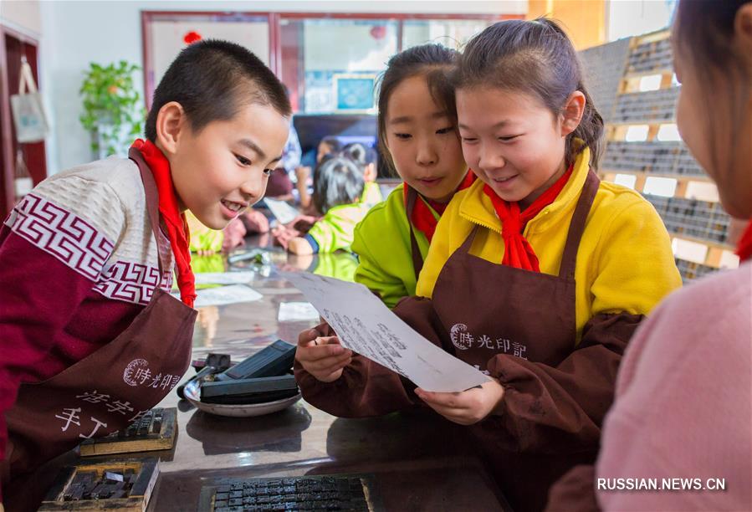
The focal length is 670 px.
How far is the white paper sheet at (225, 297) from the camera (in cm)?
190.3
